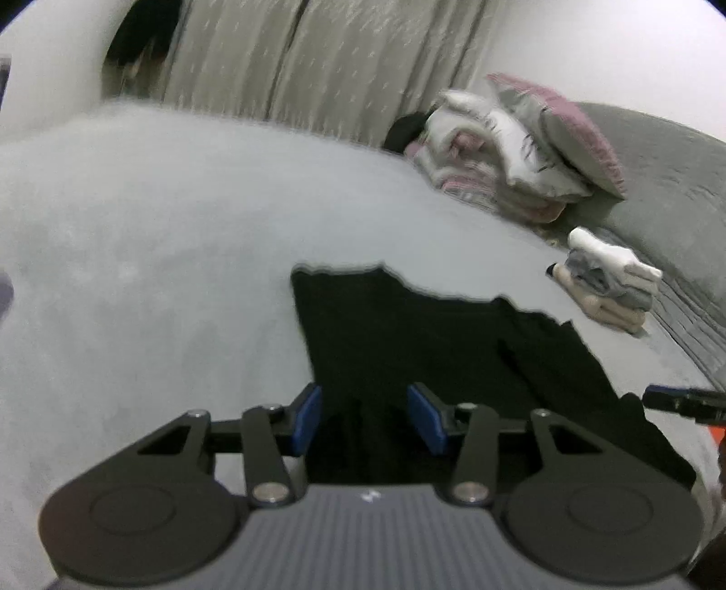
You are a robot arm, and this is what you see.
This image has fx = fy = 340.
**Give the depth of the surface at (496, 206) relative to the camera. Report lengths in m. Roughly is fine. Reply in plain English.**
The camera depth at the surface at (496, 206) is 1.05 meters.

**Looking at this photo, is the surface at (271, 131) or the surface at (273, 195) farther from where the picture was taken? Reply in plain English.**
For the surface at (271, 131) versus the surface at (273, 195), the deeper object is the surface at (271, 131).

**Depth estimate for the surface at (267, 154), please. Report lengths in m. Roughly is fine. Reply in plain English.**
Looking through the camera, the surface at (267, 154) is about 0.73 meters away.

**Guess how far the surface at (581, 101) is from the lens. Report lengths in m. Roughly is fine. Reply in plain English.**
In camera coordinates, the surface at (581, 101) has a depth of 1.12 meters.

